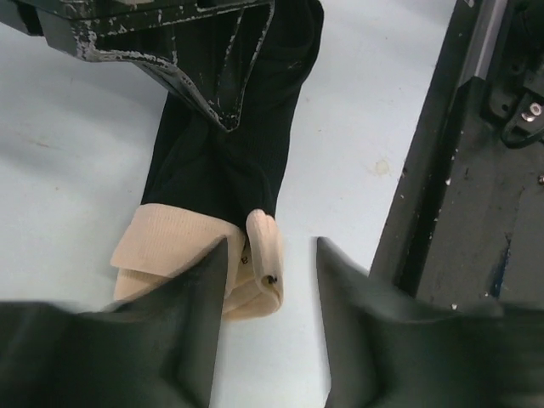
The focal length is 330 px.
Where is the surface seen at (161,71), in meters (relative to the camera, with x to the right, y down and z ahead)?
(-0.049, -0.058, 0.143)

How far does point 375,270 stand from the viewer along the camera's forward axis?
0.23 meters

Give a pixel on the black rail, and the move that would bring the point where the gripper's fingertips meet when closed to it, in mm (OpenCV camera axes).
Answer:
[443,170], offset (132, -46, 106)

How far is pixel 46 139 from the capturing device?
0.657ft

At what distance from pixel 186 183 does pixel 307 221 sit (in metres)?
0.08

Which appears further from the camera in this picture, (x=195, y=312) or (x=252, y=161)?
(x=252, y=161)

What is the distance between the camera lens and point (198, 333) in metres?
0.09

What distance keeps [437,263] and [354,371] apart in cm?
18.1

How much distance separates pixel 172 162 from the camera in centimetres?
19.1

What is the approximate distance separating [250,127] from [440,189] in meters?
0.15

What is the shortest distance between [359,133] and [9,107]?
22.7cm

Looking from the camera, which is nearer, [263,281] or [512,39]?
[263,281]

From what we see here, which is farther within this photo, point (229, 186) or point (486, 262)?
point (486, 262)

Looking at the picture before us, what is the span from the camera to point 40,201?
19.3 centimetres

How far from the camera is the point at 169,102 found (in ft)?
0.69

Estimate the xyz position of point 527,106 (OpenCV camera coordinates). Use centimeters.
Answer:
(20.2, -8.0, 26.3)

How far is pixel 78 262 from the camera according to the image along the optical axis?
0.19 meters

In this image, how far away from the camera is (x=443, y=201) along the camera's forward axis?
244 millimetres
